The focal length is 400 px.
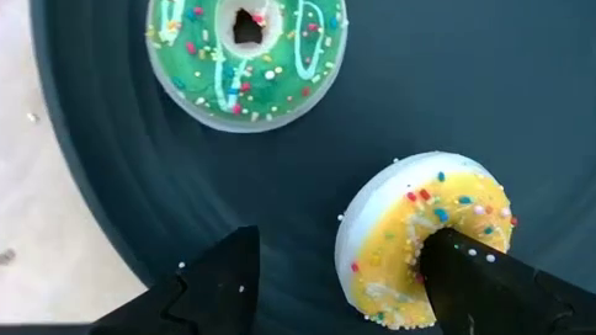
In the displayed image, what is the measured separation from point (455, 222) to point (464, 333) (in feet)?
0.084

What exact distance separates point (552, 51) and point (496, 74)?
20 mm

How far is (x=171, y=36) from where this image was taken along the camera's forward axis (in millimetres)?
88

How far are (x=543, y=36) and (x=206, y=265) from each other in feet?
0.391

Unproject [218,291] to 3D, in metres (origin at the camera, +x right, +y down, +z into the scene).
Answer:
(-0.014, 0.022, 0.070)

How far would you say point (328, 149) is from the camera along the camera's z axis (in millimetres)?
114

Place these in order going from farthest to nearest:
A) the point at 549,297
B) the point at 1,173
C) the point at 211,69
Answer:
the point at 1,173
the point at 211,69
the point at 549,297

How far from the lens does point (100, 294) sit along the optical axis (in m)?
0.116

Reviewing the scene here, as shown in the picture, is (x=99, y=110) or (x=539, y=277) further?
(x=99, y=110)

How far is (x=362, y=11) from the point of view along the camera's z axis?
111mm

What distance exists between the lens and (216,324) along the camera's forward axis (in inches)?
2.72

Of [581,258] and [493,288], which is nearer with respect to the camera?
[493,288]

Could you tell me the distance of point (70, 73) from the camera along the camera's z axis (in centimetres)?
8.9

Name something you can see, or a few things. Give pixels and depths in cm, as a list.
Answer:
- small yellow donut [402, 246]: 9.4 cm
- small green donut [246, 31]: 9.6 cm

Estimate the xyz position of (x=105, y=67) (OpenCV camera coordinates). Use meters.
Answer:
(-0.045, -0.023, 0.092)

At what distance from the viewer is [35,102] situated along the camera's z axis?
0.357ft

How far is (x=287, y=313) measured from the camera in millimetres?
108
